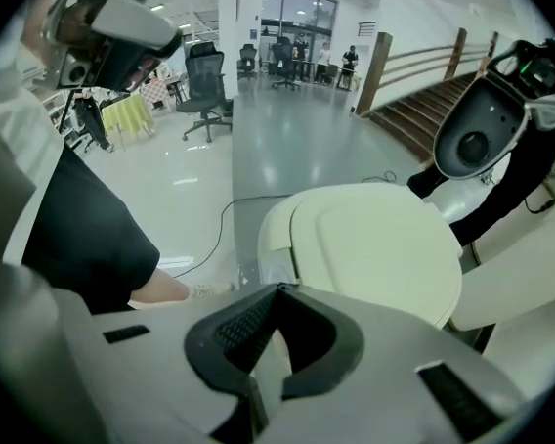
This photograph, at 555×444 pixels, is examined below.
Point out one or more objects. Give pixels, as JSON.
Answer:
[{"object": "trash bin", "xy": [272, 231]}]

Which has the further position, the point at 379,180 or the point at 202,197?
the point at 202,197

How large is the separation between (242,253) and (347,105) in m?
3.115

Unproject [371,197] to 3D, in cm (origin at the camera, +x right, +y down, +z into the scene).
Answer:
(13.4, -3.4, 18.7)

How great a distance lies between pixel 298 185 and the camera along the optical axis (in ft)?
2.757

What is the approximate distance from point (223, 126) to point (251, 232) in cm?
222.0

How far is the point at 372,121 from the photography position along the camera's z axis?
1.715 m

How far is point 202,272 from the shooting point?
1.025 meters

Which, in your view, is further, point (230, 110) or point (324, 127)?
point (230, 110)

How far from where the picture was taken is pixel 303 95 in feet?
7.325

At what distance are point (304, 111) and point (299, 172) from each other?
1358mm

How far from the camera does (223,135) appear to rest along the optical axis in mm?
1892

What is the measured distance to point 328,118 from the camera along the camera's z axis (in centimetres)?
155.8

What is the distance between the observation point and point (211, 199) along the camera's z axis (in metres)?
1.342

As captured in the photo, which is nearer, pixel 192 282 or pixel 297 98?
pixel 192 282

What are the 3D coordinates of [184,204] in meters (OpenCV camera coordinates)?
(-0.916, -0.156, 1.296)

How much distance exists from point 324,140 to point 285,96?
1.735 m

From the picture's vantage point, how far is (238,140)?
3.605ft
